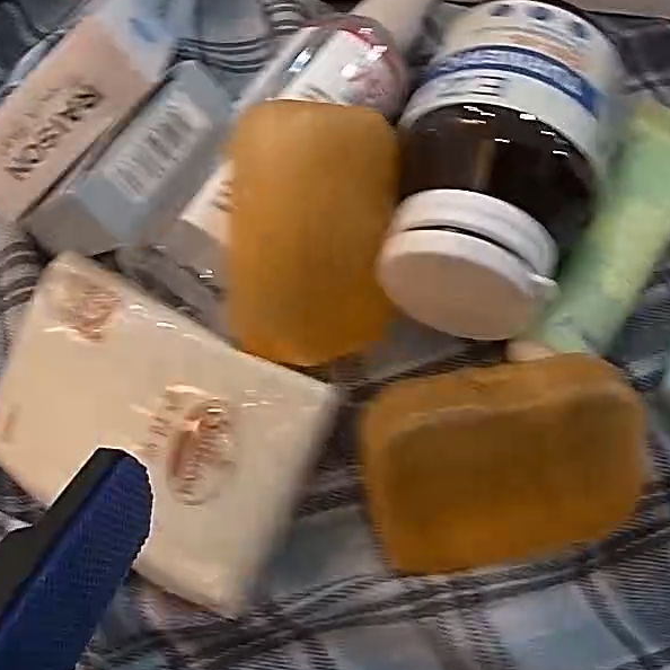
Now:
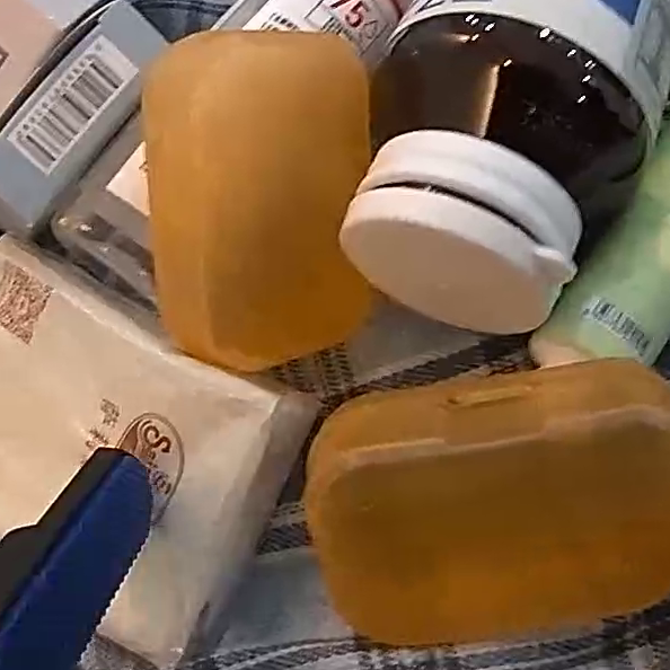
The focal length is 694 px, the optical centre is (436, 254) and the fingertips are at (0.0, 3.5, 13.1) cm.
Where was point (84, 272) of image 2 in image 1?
[140, 285]
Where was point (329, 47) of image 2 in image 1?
[371, 121]
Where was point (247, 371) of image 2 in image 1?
[297, 368]
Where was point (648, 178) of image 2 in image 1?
[592, 228]
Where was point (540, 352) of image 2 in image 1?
[519, 352]
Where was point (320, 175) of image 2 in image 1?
[361, 218]
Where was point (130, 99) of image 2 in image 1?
[201, 145]
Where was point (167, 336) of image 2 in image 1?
[231, 340]
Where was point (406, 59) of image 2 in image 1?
[426, 134]
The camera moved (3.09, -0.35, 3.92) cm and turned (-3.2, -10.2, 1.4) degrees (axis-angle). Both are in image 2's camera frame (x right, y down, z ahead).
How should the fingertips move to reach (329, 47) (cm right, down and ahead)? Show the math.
In image 1: (371, 121)
Lens distortion: small
With the camera's turn undone = (371, 121) rotated by (3.2, 10.2, -1.4) degrees = (491, 81)
Disparity in x = 491 − 329 = 162 px
Pixels from centre = 491 − 436 = 55 px
Depth = (focal length × move right − pixels from centre × move ahead) / disparity = (694 × 3.09 − 55 × 3.92) / 162 = (2144.46 − 215.6) / 162 = 1928.86 / 162 = 11.9 cm
Right of the camera ≈ -1.9 cm
Down from the camera ≈ -3.7 cm
Offset = (right, down, depth) − fingertips = (-1.9, -3.7, 11.9) − (0.0, 3.5, 13.1) = (-1.9, -7.2, -1.2) cm
Would closing now pinch that exact spot? no
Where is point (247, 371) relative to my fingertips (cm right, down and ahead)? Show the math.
In image 1: (297, 368)
Lens distortion: small
With the camera's turn undone = (297, 368) rotated by (3.2, 10.2, -1.4) degrees = (425, 328)
Disparity in x = 425 − 247 = 178 px
Pixels from centre = 425 − 436 = -11 px
Depth = (focal length × move right − pixels from centre × move ahead) / disparity = (694 × 3.09 − (-11) × 3.92) / 178 = (2144.46 − (-43.12)) / 178 = 2187.58 / 178 = 12.3 cm
Right of the camera = (x − centre x) × depth / focal length = (247 − 436) × 12.3 / 694 = -3.3 cm
Down from the camera = (y − centre y) × depth / focal length = (371 − 254) × 12.3 / 694 = 2.1 cm
Offset = (right, down, depth) − fingertips = (-3.3, 2.1, 12.3) − (0.0, 3.5, 13.1) = (-3.3, -1.4, -0.8) cm
Would closing now pinch that exact spot? maybe
